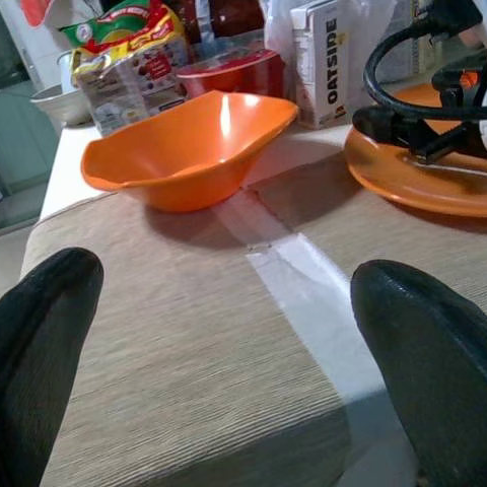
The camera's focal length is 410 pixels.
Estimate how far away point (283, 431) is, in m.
0.180
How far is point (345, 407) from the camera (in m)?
0.181
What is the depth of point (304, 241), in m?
0.284
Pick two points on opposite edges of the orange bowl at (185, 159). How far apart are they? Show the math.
True span ~ 15.9 cm
Edges: (112, 191), (297, 111)
Span in pixels = sqrt((297 - 112)**2 + (191 - 111)**2) = 202 px
